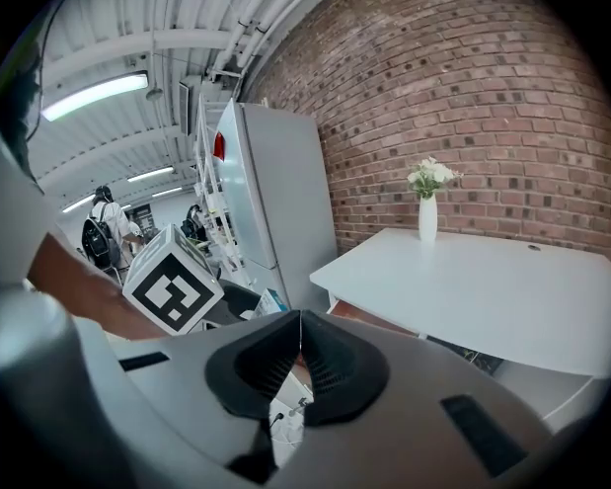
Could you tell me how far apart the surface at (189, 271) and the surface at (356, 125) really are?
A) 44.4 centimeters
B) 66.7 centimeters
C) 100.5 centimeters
C
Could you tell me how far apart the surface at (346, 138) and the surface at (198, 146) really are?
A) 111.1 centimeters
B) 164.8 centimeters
B
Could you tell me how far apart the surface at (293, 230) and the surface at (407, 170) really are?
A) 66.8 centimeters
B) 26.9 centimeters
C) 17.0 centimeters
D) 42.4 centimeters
A
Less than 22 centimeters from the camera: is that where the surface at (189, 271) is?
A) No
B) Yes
B
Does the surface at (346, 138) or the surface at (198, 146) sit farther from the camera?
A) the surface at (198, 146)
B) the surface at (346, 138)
A
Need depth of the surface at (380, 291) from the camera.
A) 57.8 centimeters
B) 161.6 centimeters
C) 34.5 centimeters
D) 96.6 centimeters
C
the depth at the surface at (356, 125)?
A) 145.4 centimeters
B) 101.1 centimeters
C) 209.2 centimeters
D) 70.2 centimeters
D
